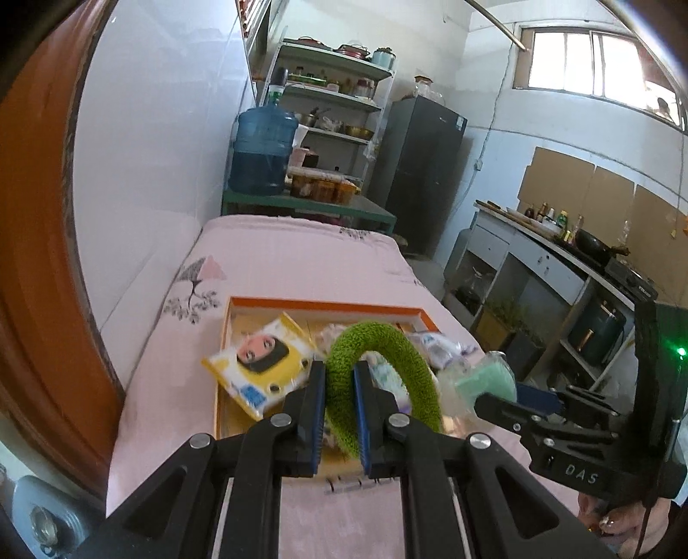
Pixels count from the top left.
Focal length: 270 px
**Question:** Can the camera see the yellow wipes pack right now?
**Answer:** yes

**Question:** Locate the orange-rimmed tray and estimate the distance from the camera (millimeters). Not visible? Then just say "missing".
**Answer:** 327,305, 372 mm

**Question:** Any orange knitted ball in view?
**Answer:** no

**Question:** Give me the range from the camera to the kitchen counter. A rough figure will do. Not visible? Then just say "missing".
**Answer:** 924 mm

